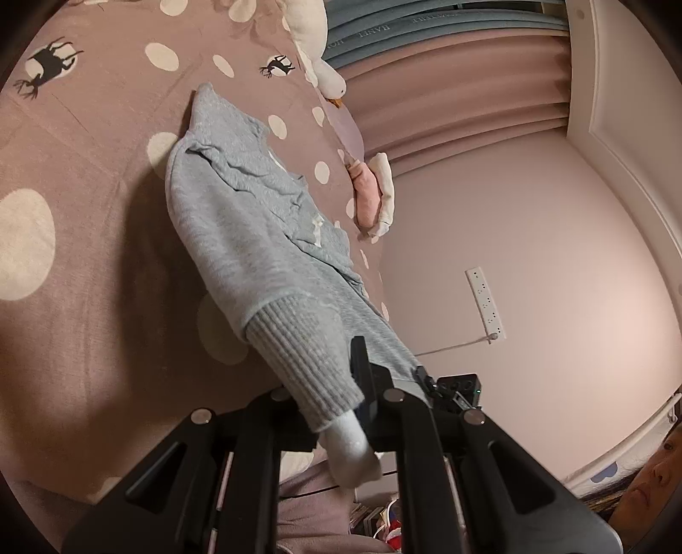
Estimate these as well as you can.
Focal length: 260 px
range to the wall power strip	119.7 cm
